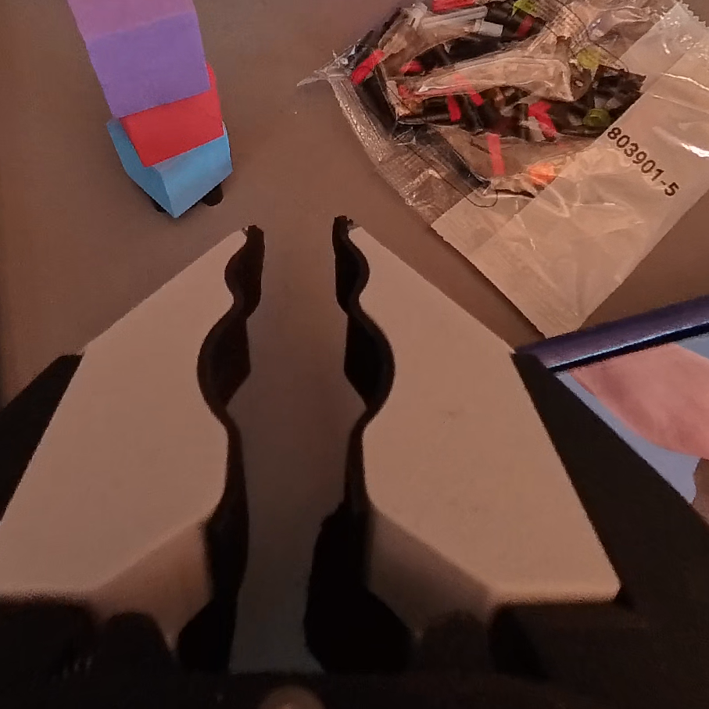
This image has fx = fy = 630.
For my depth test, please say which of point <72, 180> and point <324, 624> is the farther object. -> Point <72, 180>.
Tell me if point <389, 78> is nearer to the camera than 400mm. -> Yes.
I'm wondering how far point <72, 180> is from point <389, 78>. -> Roughly 115mm.
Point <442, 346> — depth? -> Roughly 98mm.
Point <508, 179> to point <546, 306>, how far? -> Roughly 45mm.
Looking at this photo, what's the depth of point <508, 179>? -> Roughly 209mm.
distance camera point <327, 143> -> Roughly 213mm.
